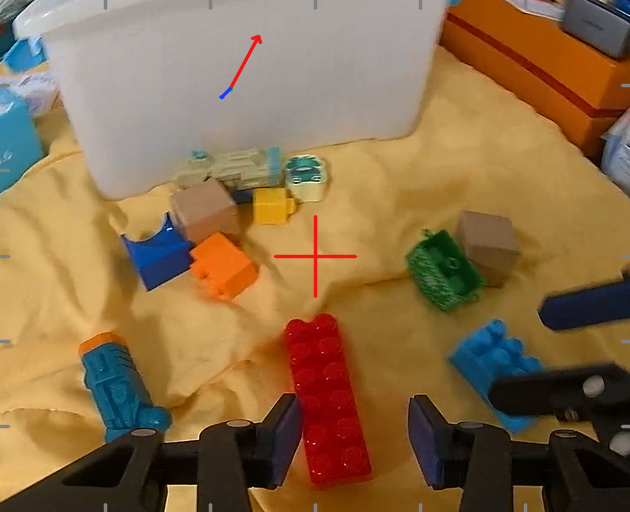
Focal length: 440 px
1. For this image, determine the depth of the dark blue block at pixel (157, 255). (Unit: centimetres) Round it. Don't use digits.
twenty-two centimetres
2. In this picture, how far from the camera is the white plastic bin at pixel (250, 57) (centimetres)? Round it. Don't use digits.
twenty-three centimetres
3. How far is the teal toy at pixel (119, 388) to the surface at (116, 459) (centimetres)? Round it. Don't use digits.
nine centimetres
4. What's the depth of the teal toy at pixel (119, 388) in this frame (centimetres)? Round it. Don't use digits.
sixteen centimetres
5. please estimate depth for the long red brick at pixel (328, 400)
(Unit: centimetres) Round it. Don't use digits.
sixteen centimetres
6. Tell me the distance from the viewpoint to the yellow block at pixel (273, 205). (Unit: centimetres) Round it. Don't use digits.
twenty-five centimetres
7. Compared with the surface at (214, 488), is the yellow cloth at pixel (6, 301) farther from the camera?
yep
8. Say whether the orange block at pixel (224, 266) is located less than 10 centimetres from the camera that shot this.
nope
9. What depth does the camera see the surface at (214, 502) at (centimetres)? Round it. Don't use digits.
seven centimetres
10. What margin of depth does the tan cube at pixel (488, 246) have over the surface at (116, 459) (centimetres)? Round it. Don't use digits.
thirteen centimetres
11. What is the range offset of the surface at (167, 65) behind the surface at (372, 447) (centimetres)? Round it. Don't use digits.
five centimetres
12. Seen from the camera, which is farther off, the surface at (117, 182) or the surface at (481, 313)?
the surface at (117, 182)
